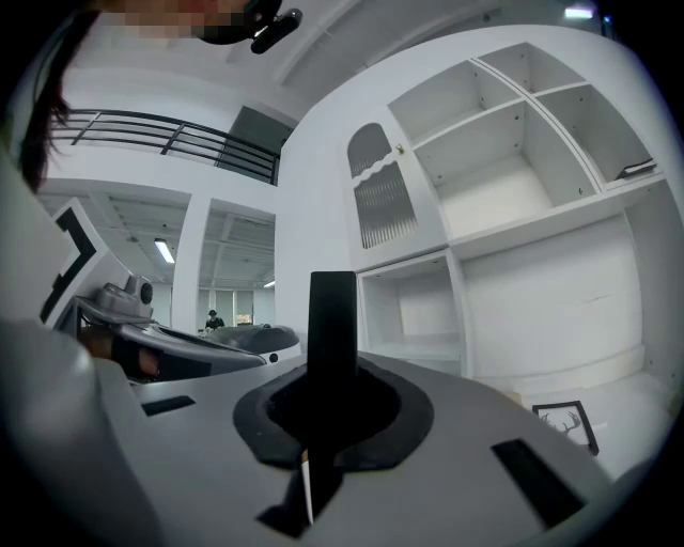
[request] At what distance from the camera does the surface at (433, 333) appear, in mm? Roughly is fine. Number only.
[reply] 537
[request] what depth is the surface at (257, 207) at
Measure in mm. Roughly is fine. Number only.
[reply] 1729
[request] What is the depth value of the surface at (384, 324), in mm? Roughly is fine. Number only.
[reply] 541
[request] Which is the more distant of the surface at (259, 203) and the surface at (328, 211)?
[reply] surface at (259, 203)
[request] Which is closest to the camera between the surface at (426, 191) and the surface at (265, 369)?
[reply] surface at (265, 369)
